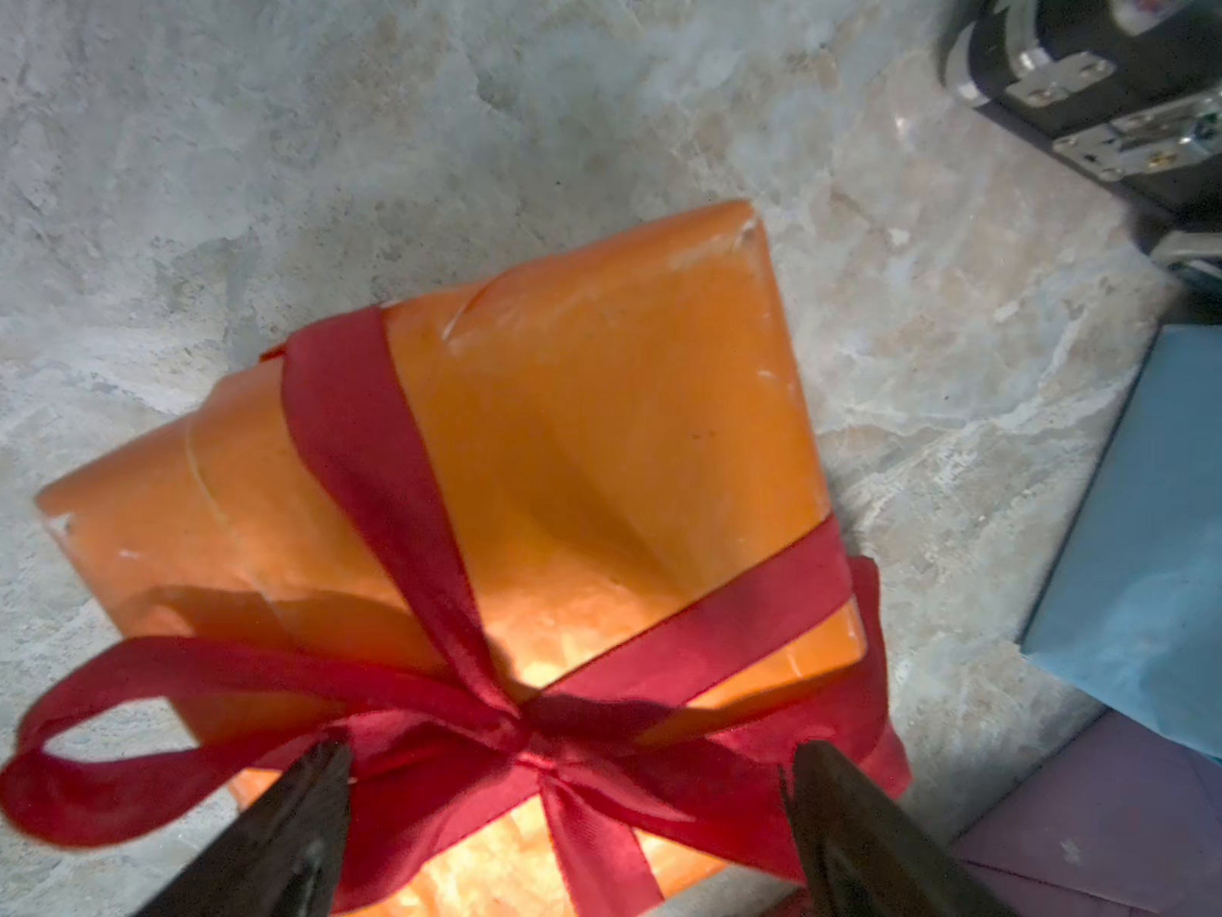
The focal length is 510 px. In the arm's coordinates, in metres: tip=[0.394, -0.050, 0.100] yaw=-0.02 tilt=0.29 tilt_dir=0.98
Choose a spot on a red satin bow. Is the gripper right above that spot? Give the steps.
Red satin bow: at (481, 717)
Going straight down, the gripper lands at: (562, 730)
Offset right in the picture: about -0.016 m
Offset up in the picture: about 0.007 m
Picture right, in the arm's axes = (cos(yaw), sin(yaw)) = (cos(-0.02), sin(-0.02)) = (1.000, -0.020)
Picture up, in the arm's axes = (-sin(yaw), cos(yaw)) = (0.020, 1.000)
Move = offset right * picture right + offset up * picture up = -0.016 * (1.000, -0.020) + 0.007 * (0.020, 1.000) = (-0.016, 0.007) m
Goal = tip + move = (0.394, -0.050) + (-0.016, 0.007) = (0.378, -0.043) m
Distance to move = sqrt((-0.016)^2 + 0.007^2) = 0.017 m
Lined up (within 0.02 m)? 0.017 < 0.02, so yes
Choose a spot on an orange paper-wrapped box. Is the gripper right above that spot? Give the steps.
Orange paper-wrapped box: at (605, 443)
Going straight down, the gripper lands at: (562, 730)
Offset right in the picture: about 0.009 m
Offset up in the picture: about 0.053 m
Picture right, in the arm's axes = (cos(yaw), sin(yaw)) = (cos(-0.02), sin(-0.02)) = (1.000, -0.020)
Picture up, in the arm's axes = (-sin(yaw), cos(yaw)) = (0.020, 1.000)
Move = offset right * picture right + offset up * picture up = 0.009 * (1.000, -0.020) + 0.053 * (0.020, 1.000) = (0.010, 0.053) m
Goal = tip + move = (0.394, -0.050) + (0.010, 0.053) = (0.404, 0.003) m
Distance to move = sqrt(0.010^2 + 0.053^2) = 0.054 m
Lined up (within 0.02 m)? 0.054 >= 0.02, so no
